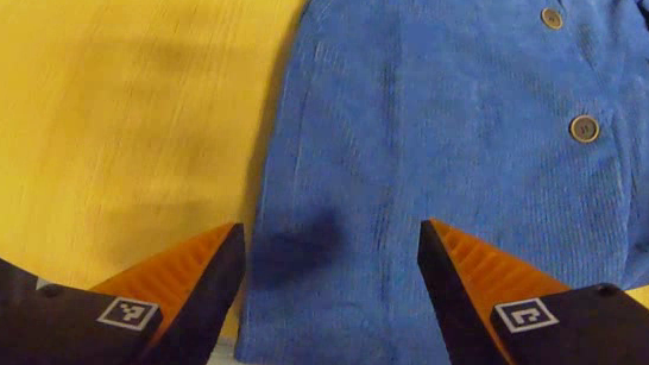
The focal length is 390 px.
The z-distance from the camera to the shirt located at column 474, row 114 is 22.3 centimetres.
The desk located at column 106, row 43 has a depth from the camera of 24.6 centimetres.
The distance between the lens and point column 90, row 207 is 22.3 centimetres.
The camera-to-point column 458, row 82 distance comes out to 22.8 centimetres.
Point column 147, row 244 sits 21.9 centimetres from the camera.
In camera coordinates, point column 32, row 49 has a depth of 24.1 centimetres.
